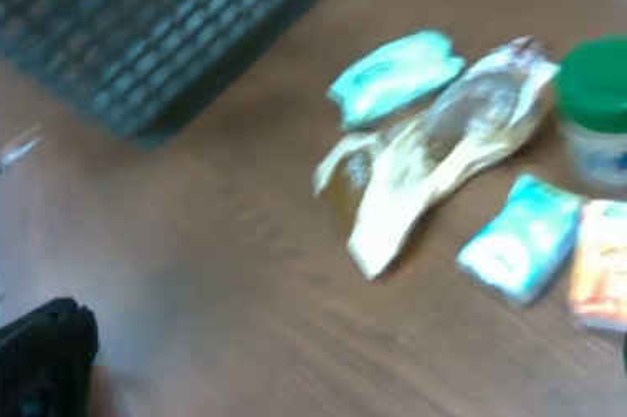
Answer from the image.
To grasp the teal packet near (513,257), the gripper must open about 49 millimetres.
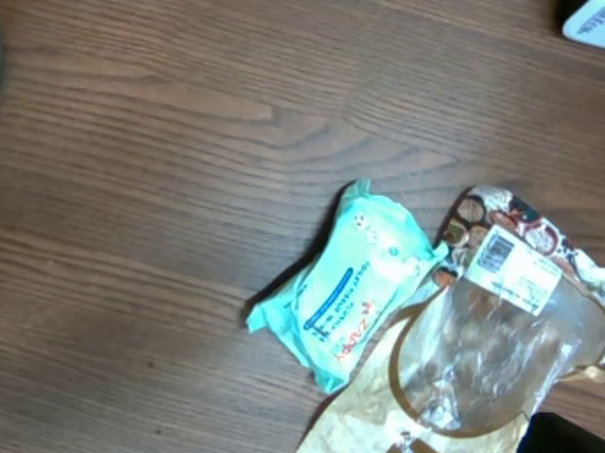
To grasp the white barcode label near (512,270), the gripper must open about 51 millimetres.
